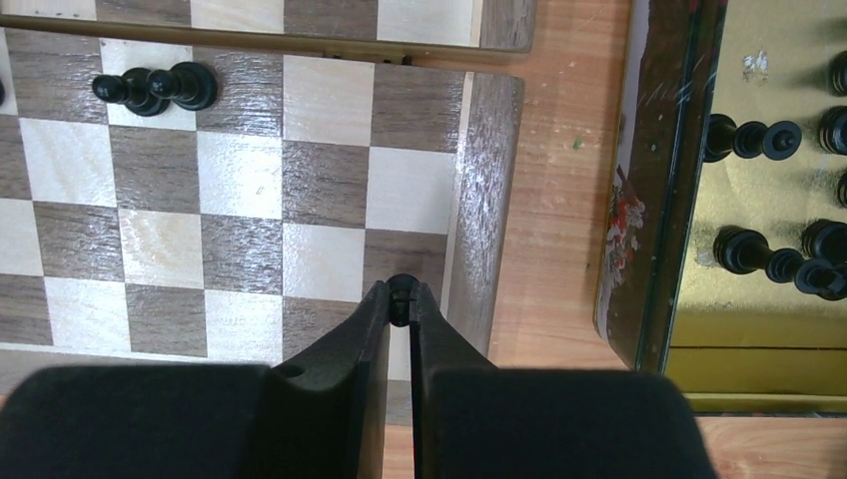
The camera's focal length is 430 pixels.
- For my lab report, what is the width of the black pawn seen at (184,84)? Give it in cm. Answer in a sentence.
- The black pawn seen at (184,84) has a width of 2.0 centimeters.
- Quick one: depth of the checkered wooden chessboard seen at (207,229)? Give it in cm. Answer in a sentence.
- Along the camera's viewing axis, the checkered wooden chessboard seen at (207,229) is 15.9 centimeters out.
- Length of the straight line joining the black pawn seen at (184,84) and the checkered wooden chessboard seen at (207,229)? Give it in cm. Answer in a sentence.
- Measured in 3D, the distance from the black pawn seen at (184,84) to the checkered wooden chessboard seen at (207,229) is 5.1 centimeters.
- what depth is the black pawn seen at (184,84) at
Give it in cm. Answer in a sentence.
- The black pawn seen at (184,84) is at a depth of 13.6 centimeters.
